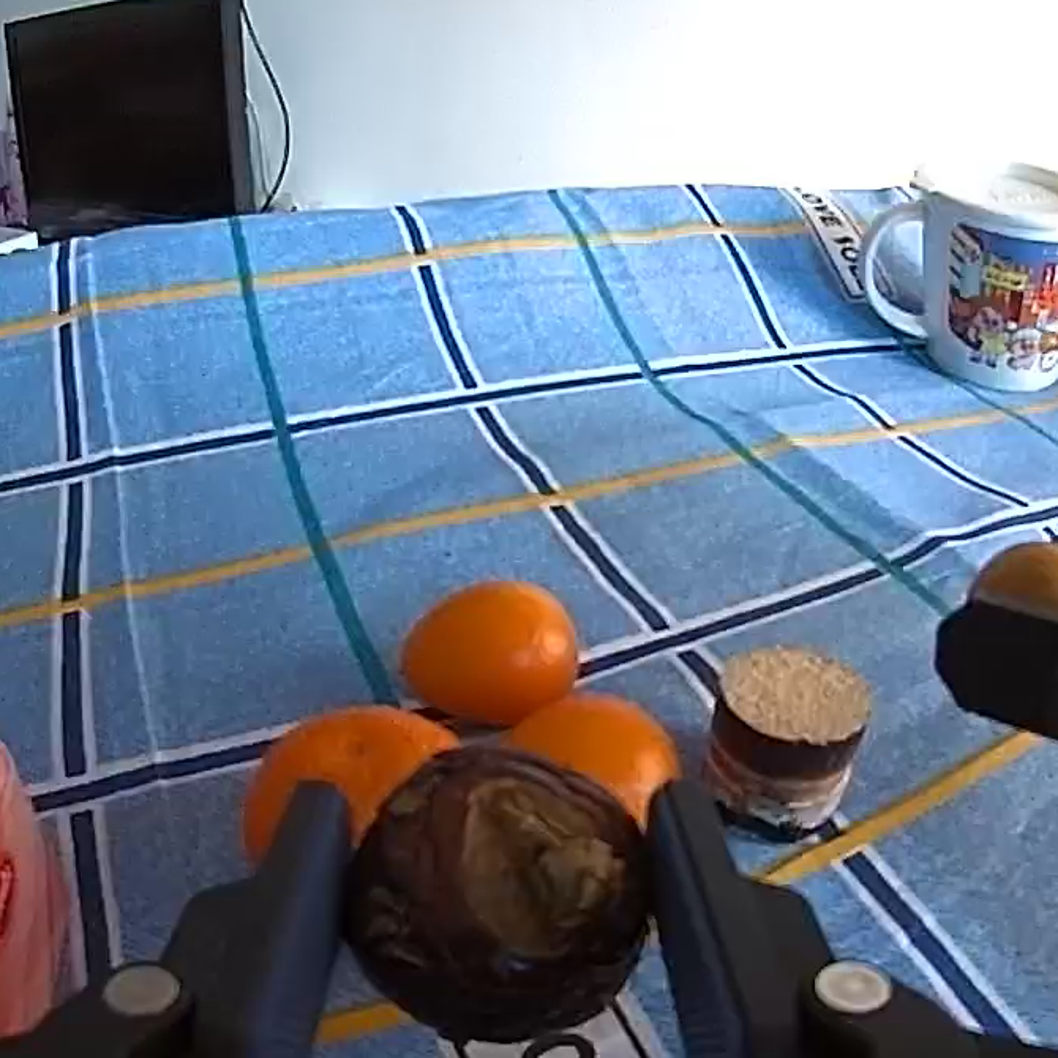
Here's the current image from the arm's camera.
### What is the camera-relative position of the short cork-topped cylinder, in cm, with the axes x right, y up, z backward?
5.9, -3.9, -18.5

